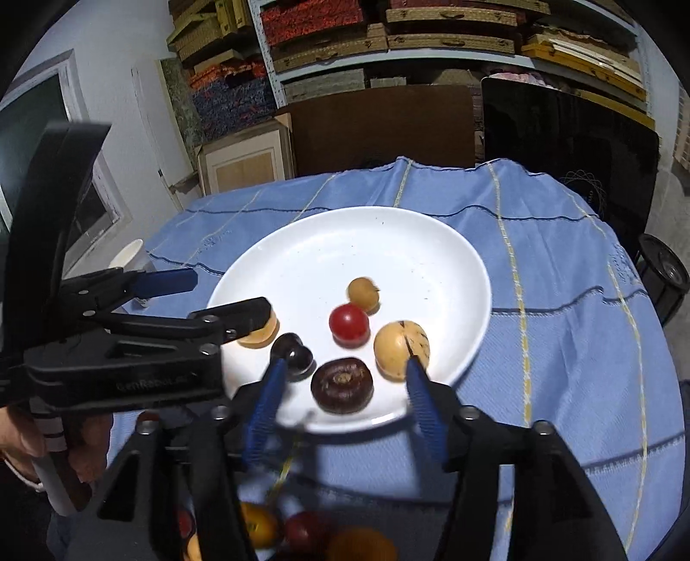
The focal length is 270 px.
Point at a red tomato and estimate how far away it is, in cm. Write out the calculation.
Location: (348, 322)
Edge pixels: (345, 304), (353, 347)
Apparent size = sqrt((353 - 345)^2 + (347 - 304)^2) = 44 px
True size ≈ 3.4 cm
Depth = focal length * true size / apparent size = 270 * 3.4 / 44 = 20.9 cm
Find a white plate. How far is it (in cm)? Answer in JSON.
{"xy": [432, 279], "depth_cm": 24.4}
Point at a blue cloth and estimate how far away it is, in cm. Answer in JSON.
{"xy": [573, 328], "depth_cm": 16.1}
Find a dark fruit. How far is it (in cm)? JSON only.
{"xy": [343, 382], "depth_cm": 16.4}
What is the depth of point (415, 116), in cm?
90.8
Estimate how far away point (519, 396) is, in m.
0.15
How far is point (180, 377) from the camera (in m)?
0.08
